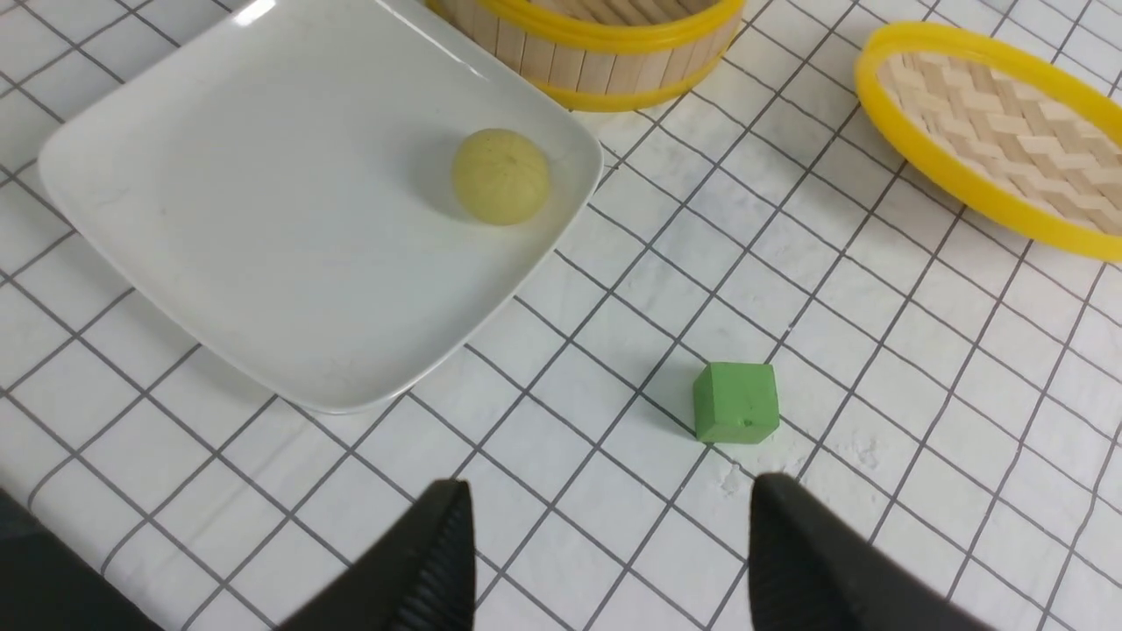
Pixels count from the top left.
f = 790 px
To fit around the green cube at 734,386, the fingers should spread 1.7in.
